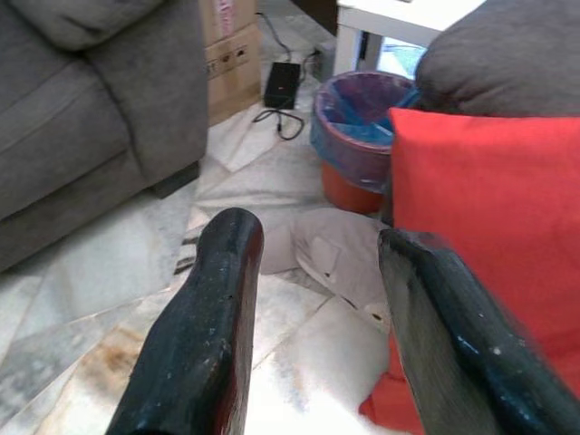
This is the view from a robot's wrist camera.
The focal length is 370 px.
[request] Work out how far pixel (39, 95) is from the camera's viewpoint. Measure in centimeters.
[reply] Pixel (39, 95) sits about 58.1 cm away.
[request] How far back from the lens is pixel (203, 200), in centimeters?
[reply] Its depth is about 95.9 cm.
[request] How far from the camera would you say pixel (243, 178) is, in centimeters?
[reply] Around 101.0 cm.
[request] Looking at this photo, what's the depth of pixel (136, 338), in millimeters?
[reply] Its depth is about 752 mm.
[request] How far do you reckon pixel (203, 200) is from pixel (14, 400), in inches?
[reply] Close to 21.8 in.
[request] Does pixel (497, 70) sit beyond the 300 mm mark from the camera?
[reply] yep
